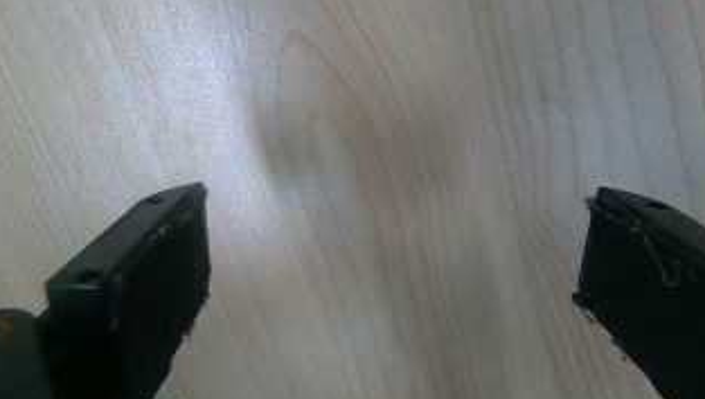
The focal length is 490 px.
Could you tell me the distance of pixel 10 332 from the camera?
0.202 ft

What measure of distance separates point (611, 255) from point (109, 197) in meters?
0.130

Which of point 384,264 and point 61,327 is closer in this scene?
point 61,327

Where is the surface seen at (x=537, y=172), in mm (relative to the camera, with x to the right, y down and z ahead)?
(53, -8, 140)

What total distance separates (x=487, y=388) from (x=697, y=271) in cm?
10.5

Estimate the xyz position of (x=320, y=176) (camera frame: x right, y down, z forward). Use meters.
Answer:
(-0.009, -0.007, 0.141)

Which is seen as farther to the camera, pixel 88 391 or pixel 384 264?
pixel 384 264

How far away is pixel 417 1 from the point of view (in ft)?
0.417

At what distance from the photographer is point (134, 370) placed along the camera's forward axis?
0.068 metres

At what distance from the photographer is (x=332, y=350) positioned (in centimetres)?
15.7

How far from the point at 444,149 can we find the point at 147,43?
0.086 metres

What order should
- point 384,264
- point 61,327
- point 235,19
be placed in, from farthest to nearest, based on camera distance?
point 384,264 → point 235,19 → point 61,327

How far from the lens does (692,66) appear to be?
131 millimetres

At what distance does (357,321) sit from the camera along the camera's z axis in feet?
0.505

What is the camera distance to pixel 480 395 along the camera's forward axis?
162mm

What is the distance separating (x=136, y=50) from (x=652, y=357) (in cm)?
13.5

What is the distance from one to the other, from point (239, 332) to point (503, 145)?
0.323 ft

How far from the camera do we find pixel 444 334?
6.12 inches

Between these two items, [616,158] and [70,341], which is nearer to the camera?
[70,341]

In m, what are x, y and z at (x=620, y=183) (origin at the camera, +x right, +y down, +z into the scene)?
(0.077, -0.005, 0.141)

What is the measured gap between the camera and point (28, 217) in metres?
0.144

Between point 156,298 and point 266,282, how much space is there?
2.98 inches

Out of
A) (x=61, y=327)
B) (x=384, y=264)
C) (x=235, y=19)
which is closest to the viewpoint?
(x=61, y=327)
